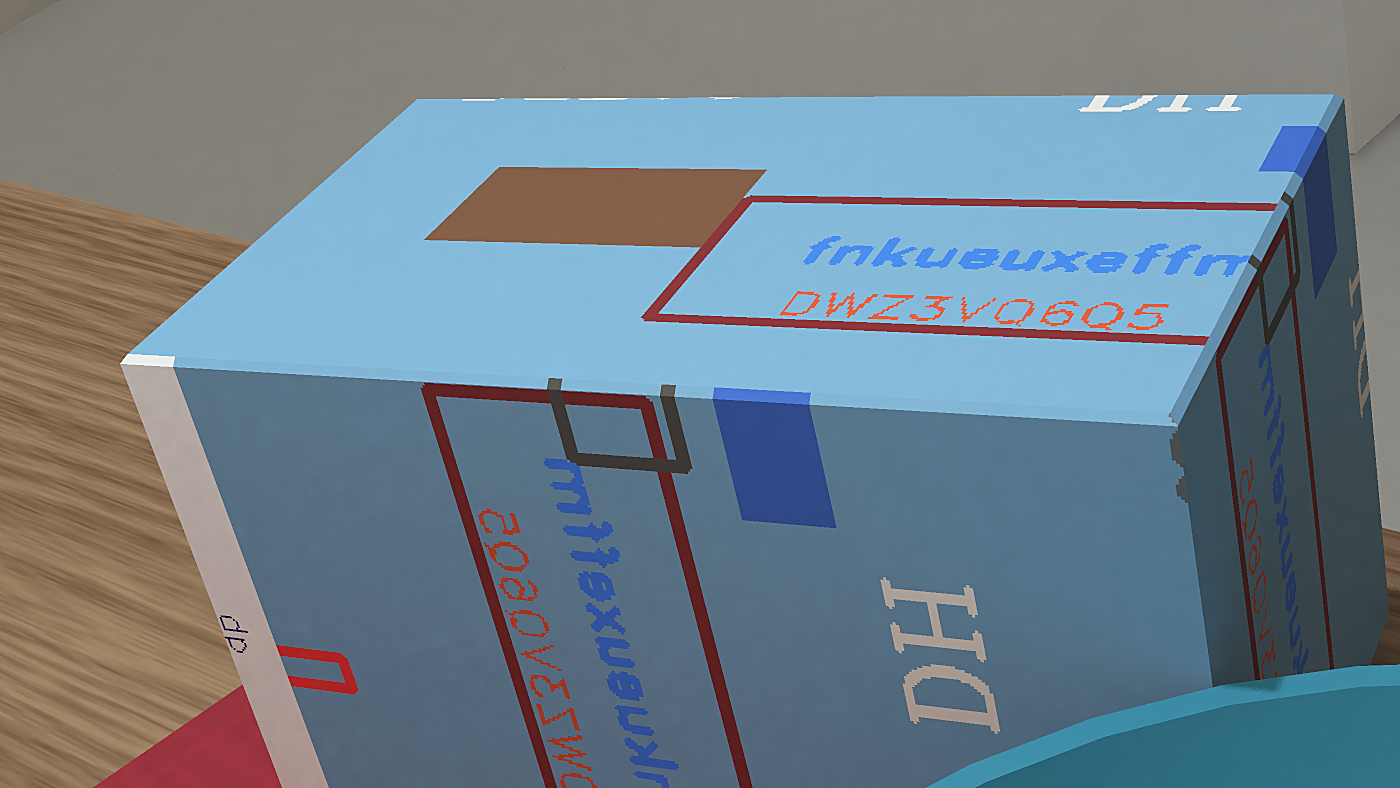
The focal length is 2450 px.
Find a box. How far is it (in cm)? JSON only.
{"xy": [777, 434], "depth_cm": 22.9}
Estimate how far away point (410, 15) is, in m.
3.07
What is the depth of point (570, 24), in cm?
292.1
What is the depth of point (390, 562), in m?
0.26
